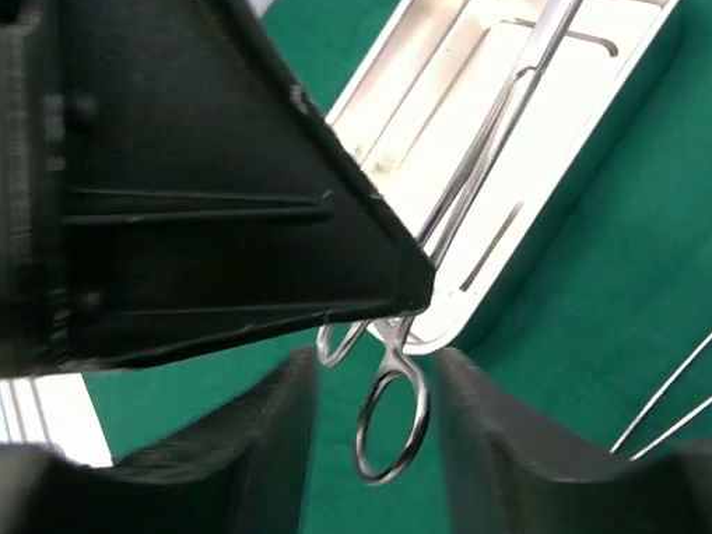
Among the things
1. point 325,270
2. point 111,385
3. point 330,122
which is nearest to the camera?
point 325,270

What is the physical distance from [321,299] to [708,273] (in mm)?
206

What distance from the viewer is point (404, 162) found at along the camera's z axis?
14.12 inches

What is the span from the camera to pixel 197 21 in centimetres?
8.7

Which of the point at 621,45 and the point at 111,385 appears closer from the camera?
the point at 621,45

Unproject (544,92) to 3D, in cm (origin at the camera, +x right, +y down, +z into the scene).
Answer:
(10.9, -10.1, 31.6)

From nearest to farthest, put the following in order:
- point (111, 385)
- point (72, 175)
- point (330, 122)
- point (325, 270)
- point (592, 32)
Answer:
point (72, 175) < point (325, 270) < point (592, 32) < point (330, 122) < point (111, 385)

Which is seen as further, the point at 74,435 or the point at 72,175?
the point at 74,435

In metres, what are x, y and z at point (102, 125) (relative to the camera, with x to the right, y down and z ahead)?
(-0.038, -0.021, 0.084)

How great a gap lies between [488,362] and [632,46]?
0.19m

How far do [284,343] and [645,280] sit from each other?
221 millimetres

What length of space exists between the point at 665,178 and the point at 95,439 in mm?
447

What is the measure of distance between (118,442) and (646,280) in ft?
1.29

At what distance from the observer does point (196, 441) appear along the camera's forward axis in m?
0.08

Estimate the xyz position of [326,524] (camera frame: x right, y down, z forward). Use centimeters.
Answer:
(-1.6, 14.5, 30.6)

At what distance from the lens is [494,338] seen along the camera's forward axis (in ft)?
0.94

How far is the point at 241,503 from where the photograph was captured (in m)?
0.07

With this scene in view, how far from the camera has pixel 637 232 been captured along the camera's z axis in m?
0.26

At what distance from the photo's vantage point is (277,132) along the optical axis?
0.10m

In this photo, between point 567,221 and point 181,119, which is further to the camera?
point 567,221

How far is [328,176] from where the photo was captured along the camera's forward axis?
4.15 inches

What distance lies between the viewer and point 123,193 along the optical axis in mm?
88

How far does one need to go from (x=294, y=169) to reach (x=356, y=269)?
0.081 feet
